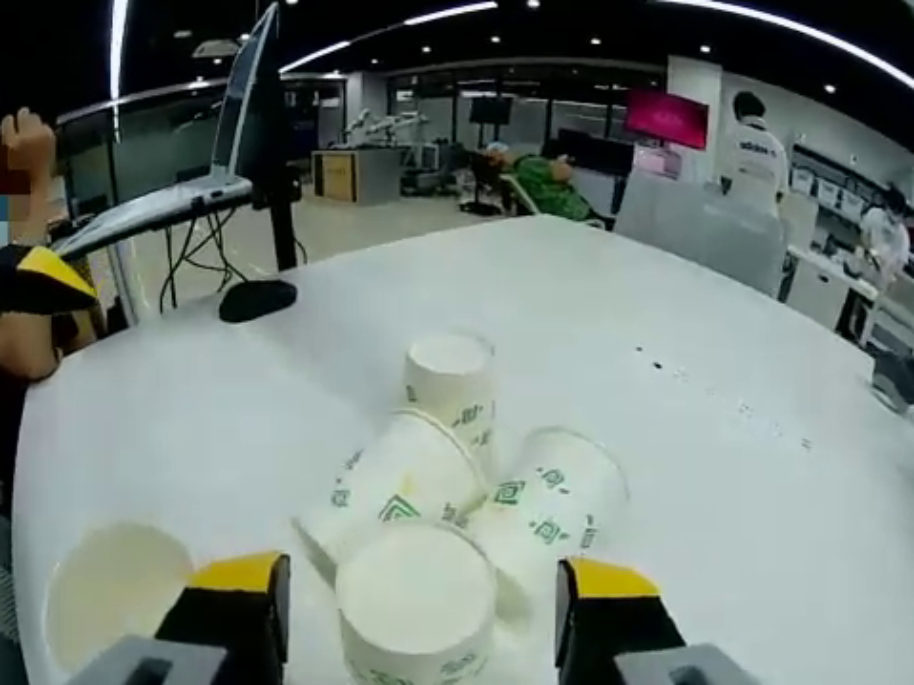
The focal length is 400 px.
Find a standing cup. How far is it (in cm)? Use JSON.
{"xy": [453, 382], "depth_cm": 22.2}
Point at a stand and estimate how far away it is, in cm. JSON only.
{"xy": [283, 231], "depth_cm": 62.6}
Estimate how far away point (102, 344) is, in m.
0.415
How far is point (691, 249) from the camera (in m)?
0.790
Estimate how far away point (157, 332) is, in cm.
43.6
